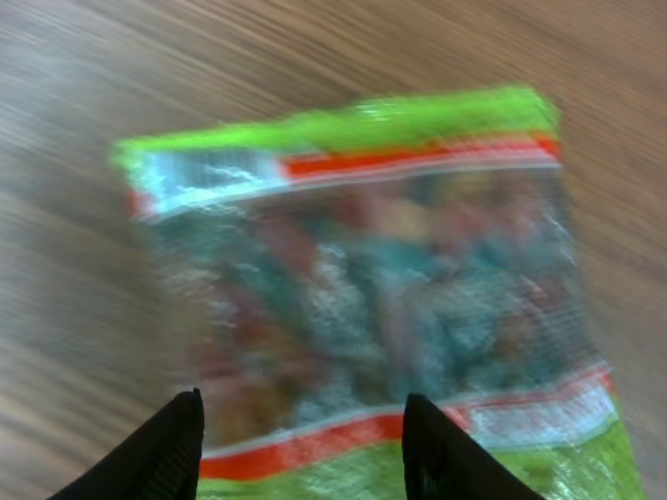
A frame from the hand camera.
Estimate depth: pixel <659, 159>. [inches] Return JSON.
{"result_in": 6.9}

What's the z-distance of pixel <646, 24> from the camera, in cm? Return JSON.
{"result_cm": 18.2}

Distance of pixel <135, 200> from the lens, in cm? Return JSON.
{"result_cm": 13.8}

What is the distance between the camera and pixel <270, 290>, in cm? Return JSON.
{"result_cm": 13.8}

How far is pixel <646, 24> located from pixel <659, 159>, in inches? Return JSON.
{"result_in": 2.1}

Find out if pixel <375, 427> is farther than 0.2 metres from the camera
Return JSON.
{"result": false}

